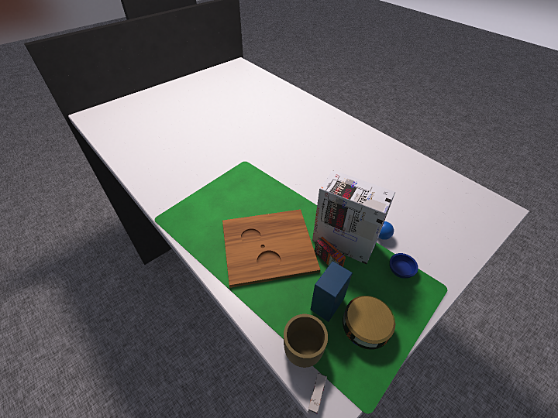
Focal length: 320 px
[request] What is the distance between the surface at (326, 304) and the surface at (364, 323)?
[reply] about 7.1 centimetres
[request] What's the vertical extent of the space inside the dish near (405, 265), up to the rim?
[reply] about 1.4 centimetres
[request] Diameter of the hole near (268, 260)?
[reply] about 4.8 centimetres
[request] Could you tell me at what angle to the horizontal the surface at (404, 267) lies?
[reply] about 0°
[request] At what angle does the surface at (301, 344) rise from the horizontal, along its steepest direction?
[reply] about 0°
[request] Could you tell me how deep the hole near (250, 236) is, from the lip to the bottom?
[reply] about 0.4 centimetres
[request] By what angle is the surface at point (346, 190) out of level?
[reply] about 0°
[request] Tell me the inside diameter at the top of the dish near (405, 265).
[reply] about 4.7 centimetres
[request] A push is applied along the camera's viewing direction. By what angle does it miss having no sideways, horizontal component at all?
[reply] about 43°
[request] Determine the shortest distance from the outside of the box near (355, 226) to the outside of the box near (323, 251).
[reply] about 0.8 centimetres
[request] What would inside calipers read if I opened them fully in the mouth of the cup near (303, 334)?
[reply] about 6.0 centimetres
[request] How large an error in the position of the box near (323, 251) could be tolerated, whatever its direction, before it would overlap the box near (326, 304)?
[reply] about 4.0 centimetres
